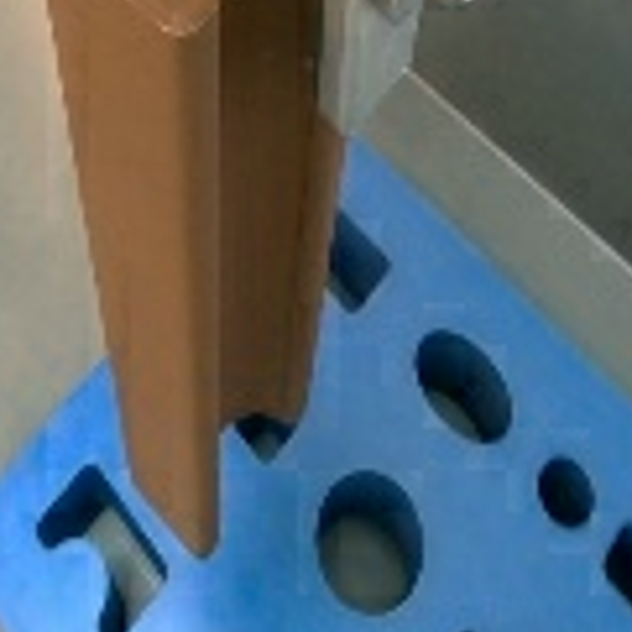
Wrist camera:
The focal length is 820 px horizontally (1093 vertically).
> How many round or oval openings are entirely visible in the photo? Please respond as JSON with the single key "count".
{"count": 3}
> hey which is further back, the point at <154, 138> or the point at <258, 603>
point at <258, 603>
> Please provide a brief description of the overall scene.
A long brown piece with a bent profile is positioned over a bright blue board containing cut-outs of several shapes. A pale surface lies to the left, and a grey raised edge runs along the upper right. Part of a light grey object is visible beside the brown piece near the top.
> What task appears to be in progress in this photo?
Fitting a shaped piece into a matching opening
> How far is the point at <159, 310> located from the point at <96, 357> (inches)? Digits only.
10.7
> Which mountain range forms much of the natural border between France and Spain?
The Pyrenees form much of the natural border between France and Spain.
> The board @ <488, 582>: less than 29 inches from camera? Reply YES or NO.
YES
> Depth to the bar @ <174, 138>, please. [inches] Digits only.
4.4
